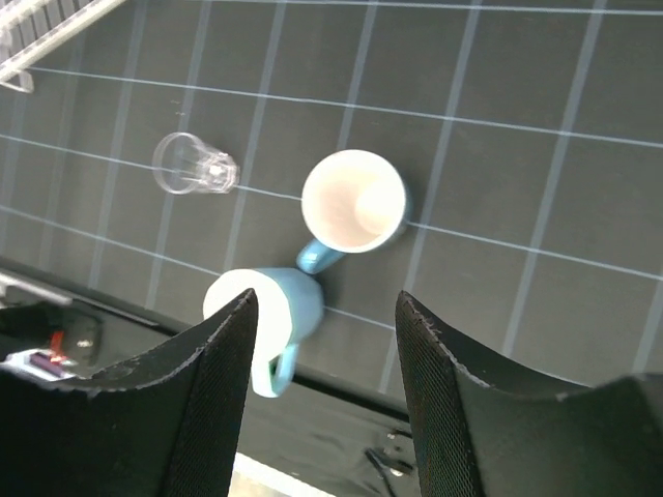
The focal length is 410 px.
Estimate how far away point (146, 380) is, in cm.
6.7
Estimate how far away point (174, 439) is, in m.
0.071
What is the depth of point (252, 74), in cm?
47.1
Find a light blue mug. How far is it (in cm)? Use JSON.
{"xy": [355, 199], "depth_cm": 39.4}
